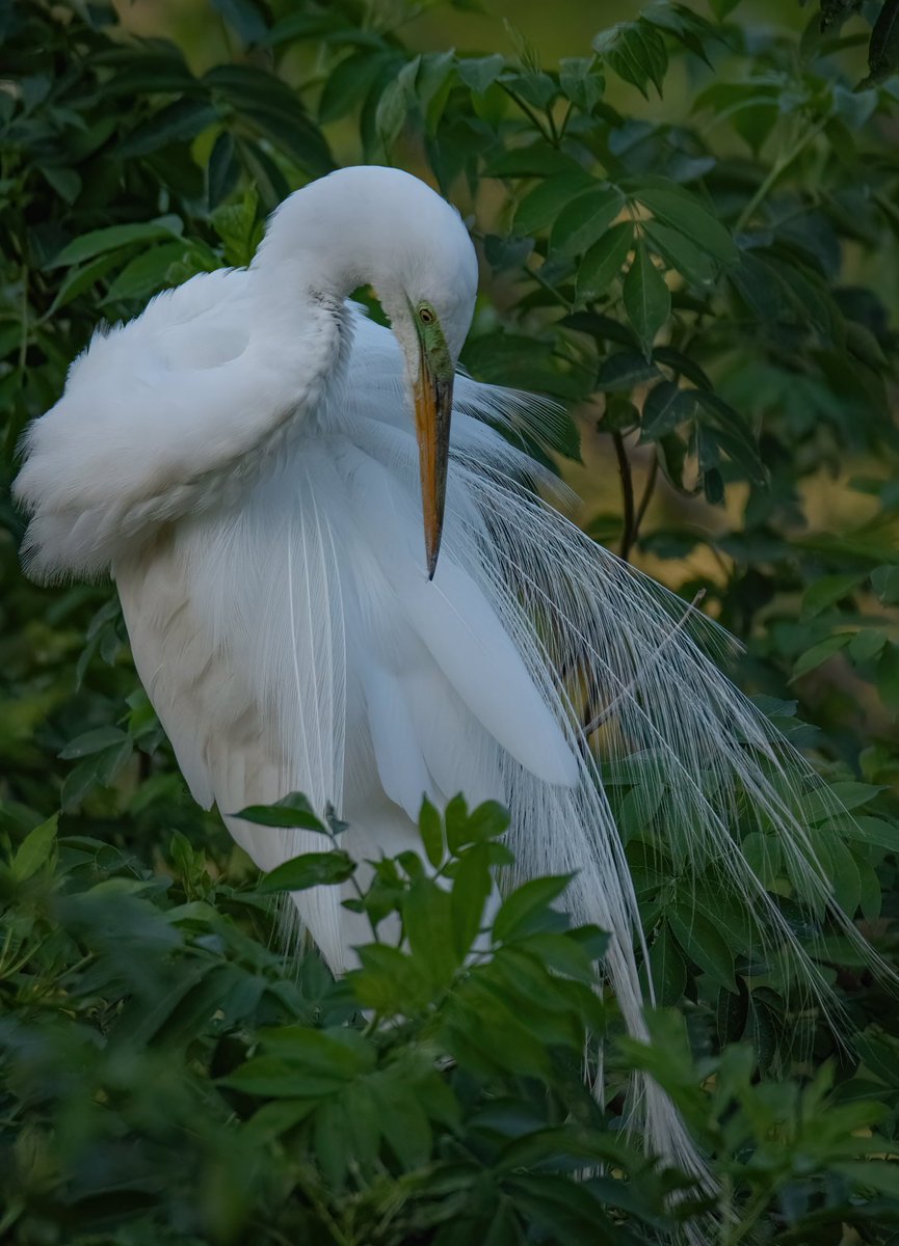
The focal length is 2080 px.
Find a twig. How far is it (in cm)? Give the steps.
Position in the image: (644, 669)
Edges: (585, 737), (705, 590)
Size in pixels = √((705 - 585)² + (737 - 590)²) = 190 px
True size ≈ 9.6 cm
Distance from the camera = focal length · true size / size in pixels = 2080 · 9.6 / 190 = 105.1 cm
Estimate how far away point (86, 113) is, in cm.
127.0
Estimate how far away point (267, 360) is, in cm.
102.6
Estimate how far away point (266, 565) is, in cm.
108.9
